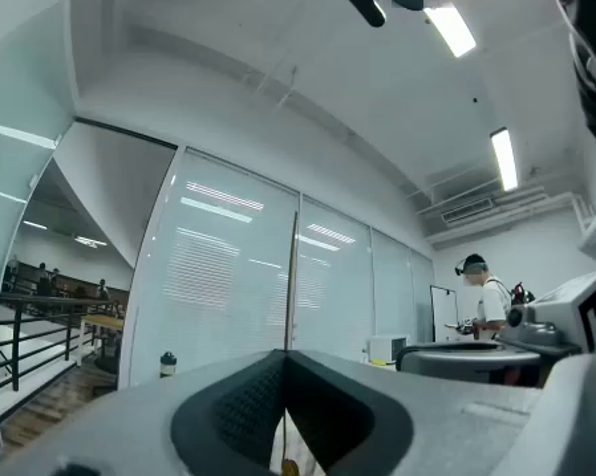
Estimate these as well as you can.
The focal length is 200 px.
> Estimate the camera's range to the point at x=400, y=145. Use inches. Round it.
99 in
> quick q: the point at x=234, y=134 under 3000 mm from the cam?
Yep
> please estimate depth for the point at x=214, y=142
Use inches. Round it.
59 in
